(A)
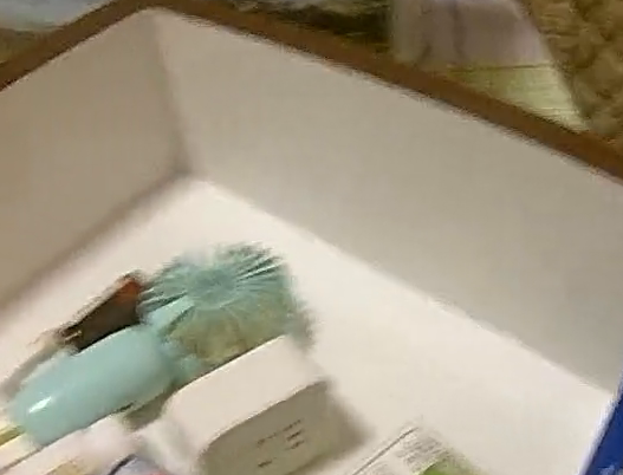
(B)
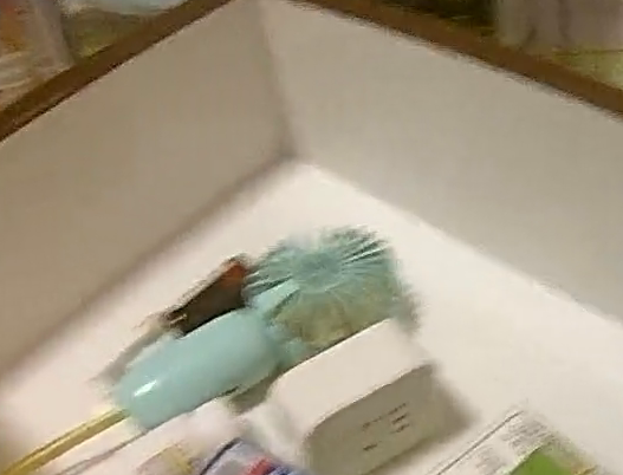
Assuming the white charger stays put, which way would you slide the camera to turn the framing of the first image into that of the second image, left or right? Left.
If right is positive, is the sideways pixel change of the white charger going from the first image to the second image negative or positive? Positive.
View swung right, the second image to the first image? Yes.
